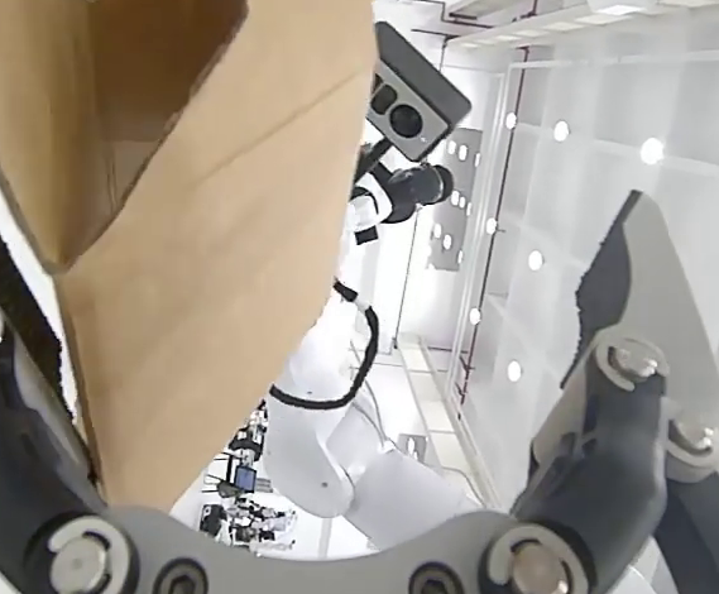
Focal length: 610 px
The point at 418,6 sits 7.6 meters from the camera.
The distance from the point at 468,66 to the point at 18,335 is 8.9 meters.
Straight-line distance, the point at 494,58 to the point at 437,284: 3.2 meters.
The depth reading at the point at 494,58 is 8.2 meters.
